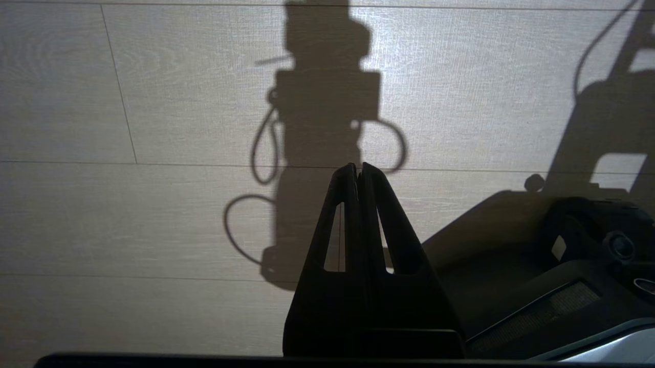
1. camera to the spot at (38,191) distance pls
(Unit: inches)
Somewhere near 19.1 in.
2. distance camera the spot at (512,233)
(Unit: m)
Its depth is about 0.485 m.
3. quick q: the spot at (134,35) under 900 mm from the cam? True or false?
true
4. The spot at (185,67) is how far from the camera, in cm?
The camera is 40.7 cm from the spot at (185,67).
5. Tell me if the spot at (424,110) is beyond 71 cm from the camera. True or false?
false
